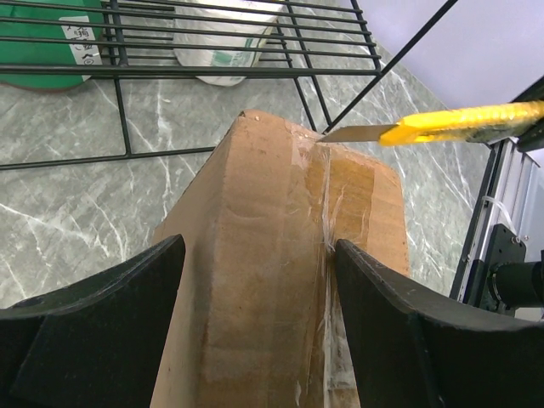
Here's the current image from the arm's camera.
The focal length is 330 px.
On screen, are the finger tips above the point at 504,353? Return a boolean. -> True.
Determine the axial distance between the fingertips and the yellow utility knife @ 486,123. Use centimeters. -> 5 centimeters.
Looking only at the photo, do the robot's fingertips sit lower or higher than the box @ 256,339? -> In the photo, the robot's fingertips appear higher than the box @ 256,339.
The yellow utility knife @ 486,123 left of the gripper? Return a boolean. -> False
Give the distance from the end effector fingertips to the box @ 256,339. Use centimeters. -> About 4 centimeters from the box @ 256,339.
